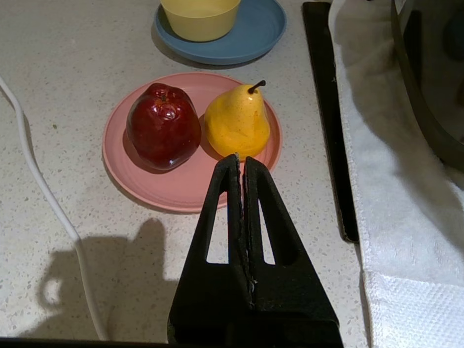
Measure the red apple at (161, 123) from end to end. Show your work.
True size ~ 7.6 cm
Endpoints: (137, 99), (192, 154)
Size in pixels = sqrt((192 - 137)**2 + (154 - 99)**2) = 78 px
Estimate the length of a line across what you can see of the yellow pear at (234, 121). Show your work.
True size ~ 6.5 cm
Endpoints: (204, 124), (267, 118)
Size in pixels = sqrt((267 - 204)**2 + (124 - 118)**2) = 63 px
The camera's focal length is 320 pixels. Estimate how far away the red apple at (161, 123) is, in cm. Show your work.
Distance = focal length * true size / size in pixels = 320 * 7.6 / 78 = 31.2 cm
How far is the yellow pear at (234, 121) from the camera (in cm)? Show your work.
Distance = focal length * true size / size in pixels = 320 * 6.5 / 63 = 33.0 cm
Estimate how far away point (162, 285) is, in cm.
29.9
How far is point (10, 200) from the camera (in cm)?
34.7
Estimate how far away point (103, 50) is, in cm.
47.4
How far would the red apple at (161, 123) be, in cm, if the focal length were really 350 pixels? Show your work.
Distance = focal length * true size / size in pixels = 350 * 7.6 / 78 = 34.1 cm
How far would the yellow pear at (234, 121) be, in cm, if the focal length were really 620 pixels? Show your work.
Distance = focal length * true size / size in pixels = 620 * 6.5 / 63 = 64.0 cm
